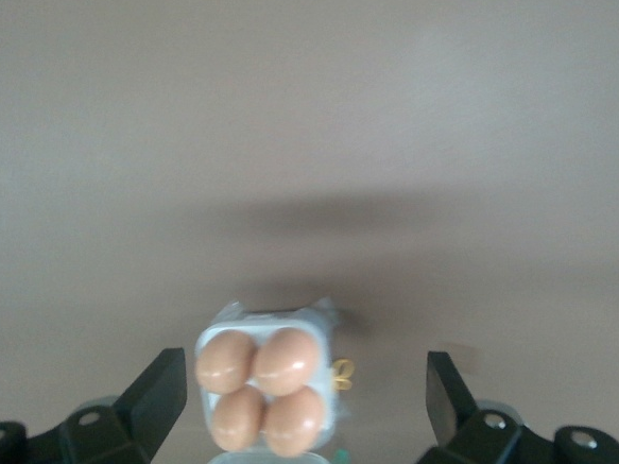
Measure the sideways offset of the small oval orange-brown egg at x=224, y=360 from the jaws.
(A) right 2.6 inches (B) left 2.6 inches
B
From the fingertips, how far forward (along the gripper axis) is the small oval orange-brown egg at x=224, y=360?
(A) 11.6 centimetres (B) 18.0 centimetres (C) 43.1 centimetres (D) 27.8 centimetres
A
